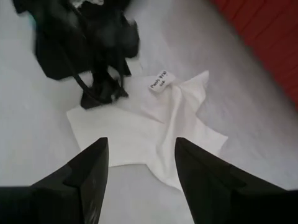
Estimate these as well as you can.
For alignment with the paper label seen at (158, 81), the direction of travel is right.
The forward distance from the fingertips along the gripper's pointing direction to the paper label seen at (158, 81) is 33.7 centimeters.
